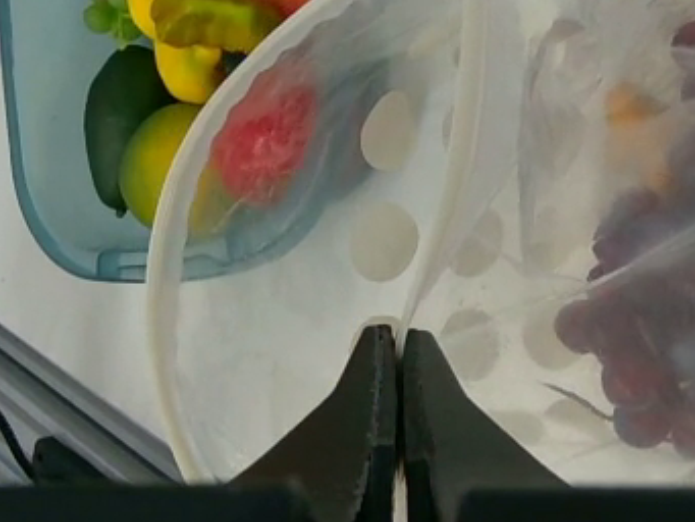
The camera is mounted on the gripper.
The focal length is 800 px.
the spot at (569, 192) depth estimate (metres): 0.324
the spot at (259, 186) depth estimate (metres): 0.404
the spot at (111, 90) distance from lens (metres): 0.478
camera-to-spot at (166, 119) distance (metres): 0.441
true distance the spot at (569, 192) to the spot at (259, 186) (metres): 0.157
